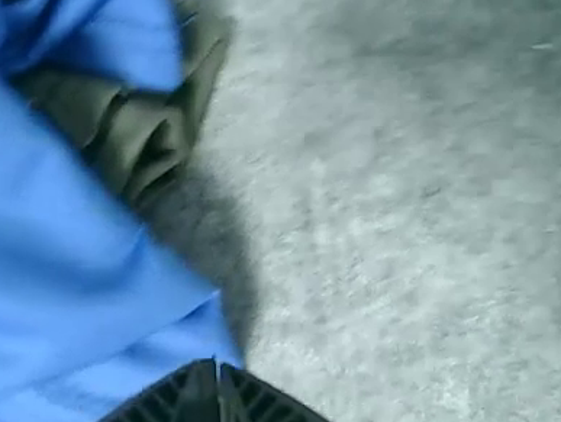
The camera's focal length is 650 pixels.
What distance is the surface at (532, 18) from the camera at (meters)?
0.222
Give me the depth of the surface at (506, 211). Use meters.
0.231
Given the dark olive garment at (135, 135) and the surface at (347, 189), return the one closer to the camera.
dark olive garment at (135, 135)
